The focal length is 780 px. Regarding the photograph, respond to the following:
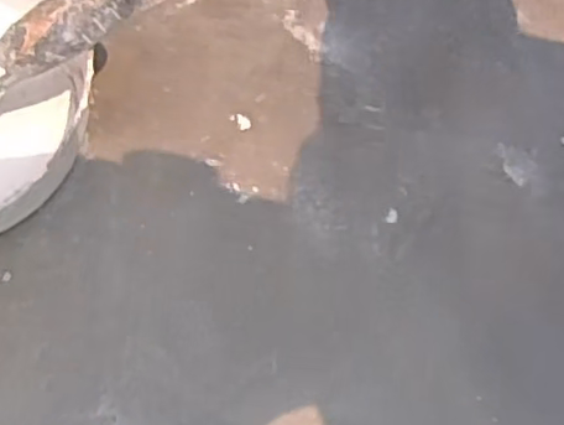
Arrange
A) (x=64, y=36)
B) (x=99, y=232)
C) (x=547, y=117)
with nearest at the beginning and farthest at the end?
1. (x=64, y=36)
2. (x=99, y=232)
3. (x=547, y=117)

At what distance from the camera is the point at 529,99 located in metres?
0.479

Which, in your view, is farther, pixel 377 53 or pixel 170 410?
pixel 377 53

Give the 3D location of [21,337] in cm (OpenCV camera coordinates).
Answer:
(-13.8, 6.6, 40.6)

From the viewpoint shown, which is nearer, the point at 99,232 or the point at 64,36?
the point at 64,36

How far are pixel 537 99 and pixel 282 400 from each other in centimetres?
24.0

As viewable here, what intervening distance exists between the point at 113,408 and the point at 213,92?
7.60 inches

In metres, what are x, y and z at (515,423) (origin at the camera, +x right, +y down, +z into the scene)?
(0.121, 0.110, 0.404)

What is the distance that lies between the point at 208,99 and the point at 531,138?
195mm

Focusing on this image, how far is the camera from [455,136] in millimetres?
468

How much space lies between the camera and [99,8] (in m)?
0.378

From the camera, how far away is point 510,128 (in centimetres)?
47.2

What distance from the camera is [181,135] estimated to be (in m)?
0.458

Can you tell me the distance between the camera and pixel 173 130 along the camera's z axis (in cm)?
45.9

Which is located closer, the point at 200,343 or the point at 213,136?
the point at 200,343

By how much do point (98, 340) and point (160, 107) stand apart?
144 mm

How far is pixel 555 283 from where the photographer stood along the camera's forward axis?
437 millimetres

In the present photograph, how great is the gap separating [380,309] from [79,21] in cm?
21.6

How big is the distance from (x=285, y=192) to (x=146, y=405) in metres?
0.142

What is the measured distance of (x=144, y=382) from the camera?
403mm

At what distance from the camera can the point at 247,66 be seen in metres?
0.478

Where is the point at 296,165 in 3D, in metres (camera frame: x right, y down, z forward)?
(0.008, -0.027, 0.455)

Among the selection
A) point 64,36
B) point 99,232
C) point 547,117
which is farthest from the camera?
point 547,117
